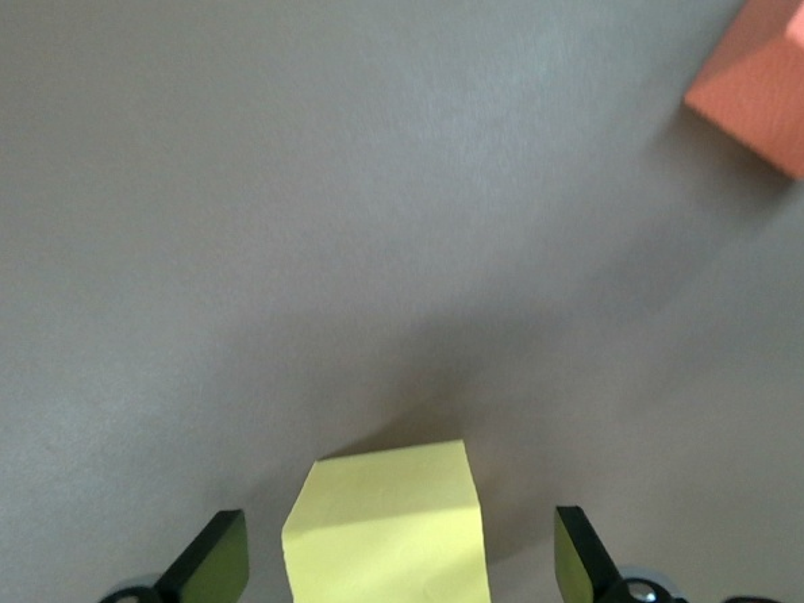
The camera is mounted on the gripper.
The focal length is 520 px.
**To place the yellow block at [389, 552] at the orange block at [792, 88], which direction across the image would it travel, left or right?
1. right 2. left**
1.

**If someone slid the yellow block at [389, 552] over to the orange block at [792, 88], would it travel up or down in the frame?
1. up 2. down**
1.

